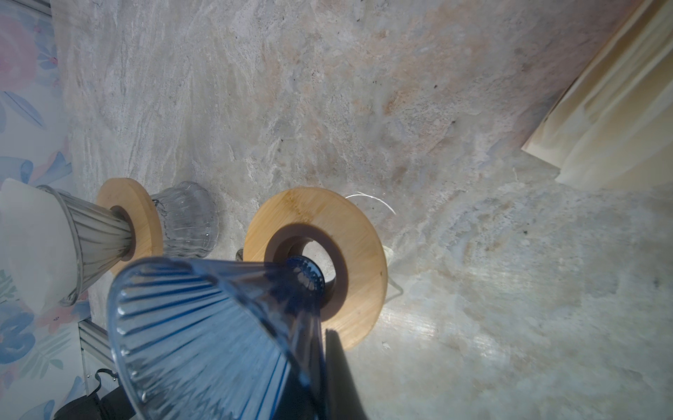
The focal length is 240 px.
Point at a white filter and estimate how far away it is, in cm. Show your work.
Location: (38, 254)
Endpoints: (38, 189), (38, 313)
Span in pixels = 313 - 189 = 124 px
True span ~ 10.2 cm
Distance from the camera = focal length * true span / span in pixels = 240 * 10.2 / 124 = 19.7 cm
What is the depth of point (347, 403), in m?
0.060
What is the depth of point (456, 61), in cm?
20.1
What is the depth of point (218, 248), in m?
0.358
